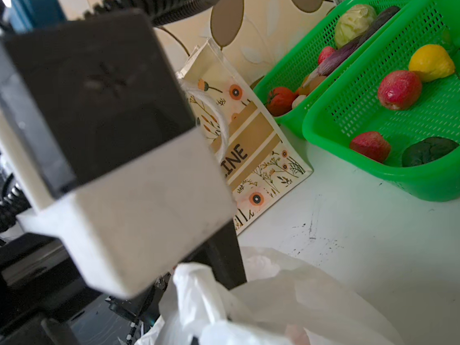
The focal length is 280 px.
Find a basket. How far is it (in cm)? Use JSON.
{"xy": [451, 189], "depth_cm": 32.3}
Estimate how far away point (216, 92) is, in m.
0.498
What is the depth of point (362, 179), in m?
0.449
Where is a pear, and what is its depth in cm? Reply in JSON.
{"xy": [431, 62], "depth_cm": 44.0}
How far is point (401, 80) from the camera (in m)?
0.441
